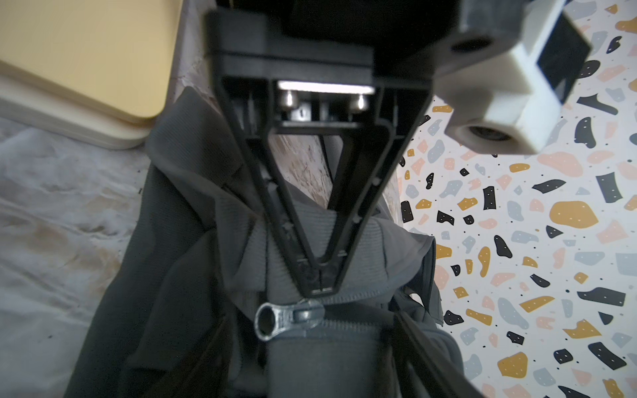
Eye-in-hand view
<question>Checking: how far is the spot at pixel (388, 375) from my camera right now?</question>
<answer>9.1cm</answer>
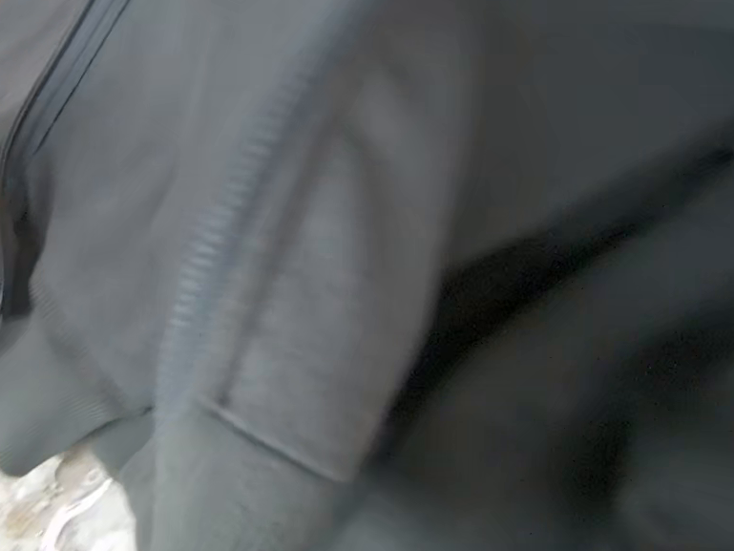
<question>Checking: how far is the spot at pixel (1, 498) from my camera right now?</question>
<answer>26.6cm</answer>
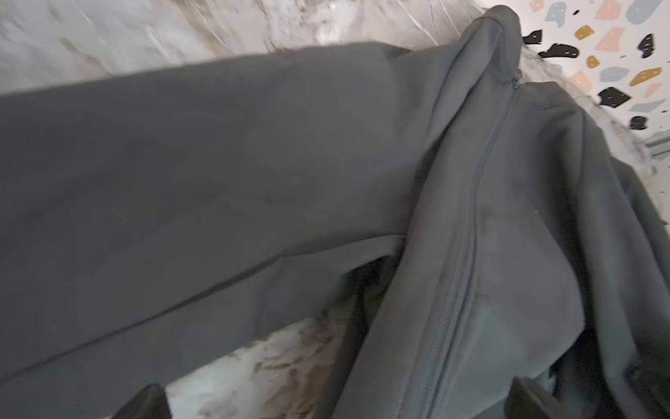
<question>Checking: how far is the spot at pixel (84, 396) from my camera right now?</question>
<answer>15.8cm</answer>
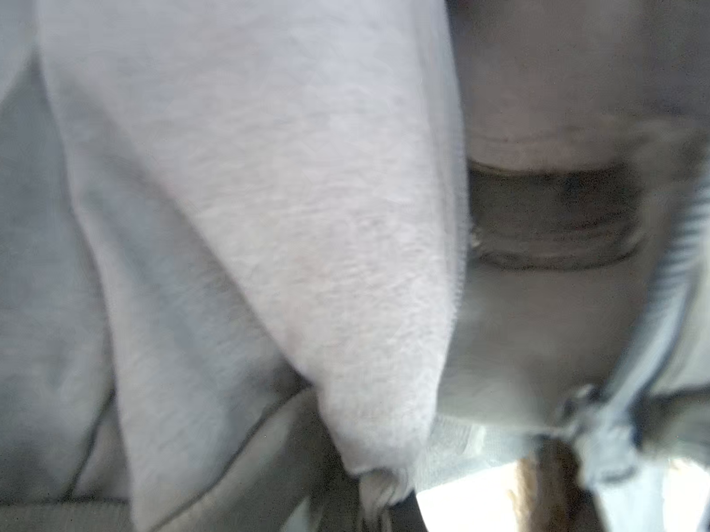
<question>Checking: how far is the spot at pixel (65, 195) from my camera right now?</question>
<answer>6.9cm</answer>
